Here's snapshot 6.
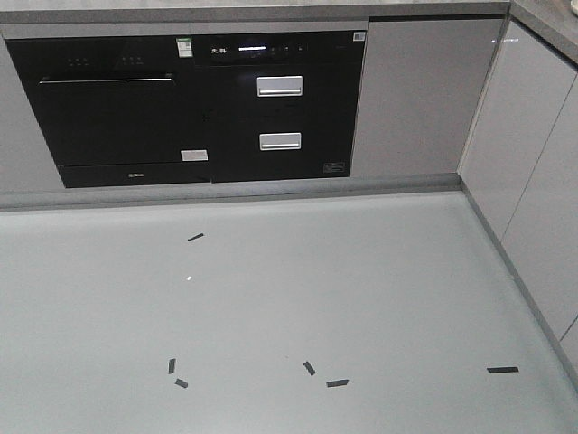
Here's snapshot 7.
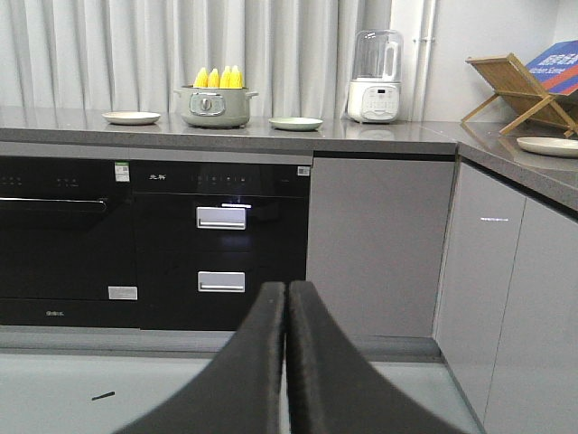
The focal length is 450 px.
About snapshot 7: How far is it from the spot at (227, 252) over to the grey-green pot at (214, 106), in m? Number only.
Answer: 0.50
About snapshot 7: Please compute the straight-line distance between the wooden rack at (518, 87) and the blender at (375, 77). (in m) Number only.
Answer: 0.54
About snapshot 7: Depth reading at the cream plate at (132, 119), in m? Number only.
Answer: 1.54
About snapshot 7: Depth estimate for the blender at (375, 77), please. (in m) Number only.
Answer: 1.86
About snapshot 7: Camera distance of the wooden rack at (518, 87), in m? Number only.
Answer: 1.65
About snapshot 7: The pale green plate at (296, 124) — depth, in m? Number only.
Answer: 1.55
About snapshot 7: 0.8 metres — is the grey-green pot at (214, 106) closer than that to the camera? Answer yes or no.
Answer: no
